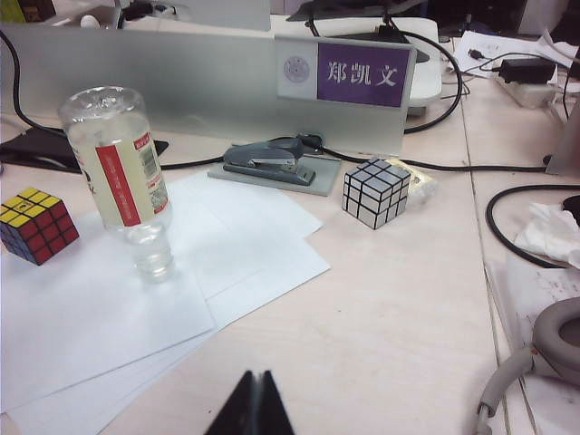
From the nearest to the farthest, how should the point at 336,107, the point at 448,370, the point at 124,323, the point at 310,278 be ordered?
the point at 448,370
the point at 124,323
the point at 310,278
the point at 336,107

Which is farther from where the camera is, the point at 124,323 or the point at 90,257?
the point at 90,257

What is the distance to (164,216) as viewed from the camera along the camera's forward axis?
1.304 ft

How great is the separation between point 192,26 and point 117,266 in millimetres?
460

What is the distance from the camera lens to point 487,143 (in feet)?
2.165

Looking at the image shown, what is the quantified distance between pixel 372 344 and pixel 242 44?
0.435 metres

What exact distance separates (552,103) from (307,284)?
601 millimetres

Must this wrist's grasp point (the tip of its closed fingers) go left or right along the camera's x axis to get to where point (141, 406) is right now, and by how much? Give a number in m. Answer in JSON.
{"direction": "left", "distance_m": 0.119}

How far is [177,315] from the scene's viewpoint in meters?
0.414

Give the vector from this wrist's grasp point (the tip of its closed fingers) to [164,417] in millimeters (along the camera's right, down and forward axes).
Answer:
(-98, 127, 243)

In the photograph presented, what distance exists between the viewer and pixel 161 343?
0.390 m

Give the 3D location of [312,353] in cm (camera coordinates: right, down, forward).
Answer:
(1.6, 12.7, 38.0)

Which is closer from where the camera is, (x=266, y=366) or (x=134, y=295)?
(x=266, y=366)

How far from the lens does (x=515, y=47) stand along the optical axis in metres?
0.968

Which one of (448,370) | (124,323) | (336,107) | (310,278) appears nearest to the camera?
(448,370)

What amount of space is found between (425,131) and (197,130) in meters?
0.385

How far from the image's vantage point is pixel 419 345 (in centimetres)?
38.5

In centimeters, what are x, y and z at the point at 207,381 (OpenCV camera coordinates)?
(-7.7, 14.4, 36.2)

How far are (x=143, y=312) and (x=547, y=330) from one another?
372mm

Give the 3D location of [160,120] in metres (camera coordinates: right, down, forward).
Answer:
(-0.229, -0.162, 0.705)

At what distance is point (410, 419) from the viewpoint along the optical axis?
0.334 metres

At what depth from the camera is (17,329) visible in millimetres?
404

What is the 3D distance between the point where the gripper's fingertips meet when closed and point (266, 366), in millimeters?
293

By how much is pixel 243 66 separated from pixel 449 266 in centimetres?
39.4

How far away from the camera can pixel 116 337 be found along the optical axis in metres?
0.395

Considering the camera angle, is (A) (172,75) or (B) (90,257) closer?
(B) (90,257)

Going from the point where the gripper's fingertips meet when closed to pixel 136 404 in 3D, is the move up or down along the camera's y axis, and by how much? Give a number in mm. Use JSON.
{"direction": "down", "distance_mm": 121}
